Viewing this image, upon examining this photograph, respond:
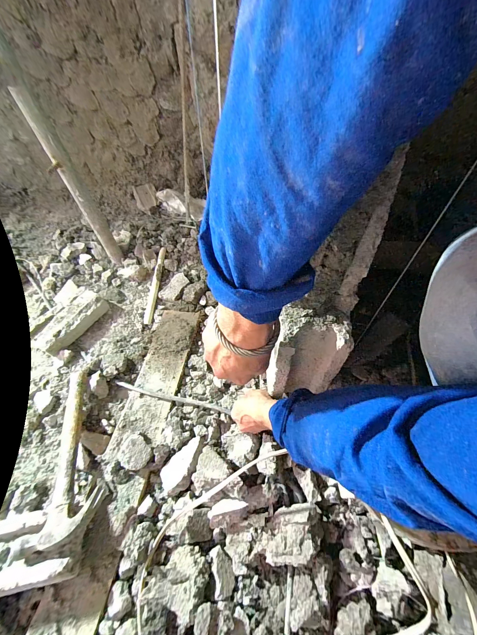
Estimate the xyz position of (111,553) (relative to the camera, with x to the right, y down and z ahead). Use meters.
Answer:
(-0.208, 0.387, 0.446)

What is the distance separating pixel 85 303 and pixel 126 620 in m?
0.634

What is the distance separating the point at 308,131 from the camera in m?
0.111

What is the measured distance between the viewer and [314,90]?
0.104 metres

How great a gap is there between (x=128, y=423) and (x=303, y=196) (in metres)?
0.581

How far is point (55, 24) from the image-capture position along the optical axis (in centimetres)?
71.6

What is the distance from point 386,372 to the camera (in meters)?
0.549

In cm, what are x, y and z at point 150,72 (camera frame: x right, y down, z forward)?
(-25.7, -71.8, 79.5)

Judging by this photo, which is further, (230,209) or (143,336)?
(143,336)

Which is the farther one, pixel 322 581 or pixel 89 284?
pixel 89 284

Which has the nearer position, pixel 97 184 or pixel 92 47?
pixel 92 47

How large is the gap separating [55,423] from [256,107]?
2.288ft

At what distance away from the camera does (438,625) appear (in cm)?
37.2

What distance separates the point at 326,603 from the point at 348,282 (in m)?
0.442

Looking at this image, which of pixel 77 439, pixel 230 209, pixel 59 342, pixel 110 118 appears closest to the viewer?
pixel 230 209

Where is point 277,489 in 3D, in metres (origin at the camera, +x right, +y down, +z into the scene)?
(0.064, 0.283, 0.445)

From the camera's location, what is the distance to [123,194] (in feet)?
3.434

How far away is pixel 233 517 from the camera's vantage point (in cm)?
43.6

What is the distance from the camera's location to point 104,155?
97.8 centimetres

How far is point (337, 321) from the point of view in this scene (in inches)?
13.32

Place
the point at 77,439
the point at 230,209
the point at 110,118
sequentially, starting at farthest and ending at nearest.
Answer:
the point at 110,118 → the point at 77,439 → the point at 230,209

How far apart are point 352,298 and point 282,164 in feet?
0.788

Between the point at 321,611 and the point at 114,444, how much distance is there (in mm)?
419
